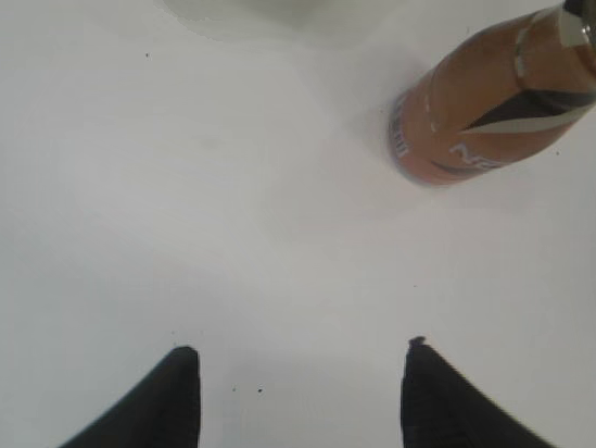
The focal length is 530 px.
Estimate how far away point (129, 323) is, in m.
0.260
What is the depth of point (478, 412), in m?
0.089
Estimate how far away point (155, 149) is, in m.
0.267
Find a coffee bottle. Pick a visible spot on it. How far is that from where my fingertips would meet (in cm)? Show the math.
Where the fingertips would meet: at (302, 384), depth ≈ 12.0 cm
Coffee bottle: at (487, 121), depth ≈ 20.5 cm
Forward = object depth − fingertip depth = 20.5 − 12.0 = 8.5 cm
Right of the fingertips ≈ 7.2 cm
Down from the fingertips ≈ -7.8 cm
Straight-line distance = √(forward² + right² + down²) = √(8.5² + 7.2² + (-7.8)²) = 13.6 cm
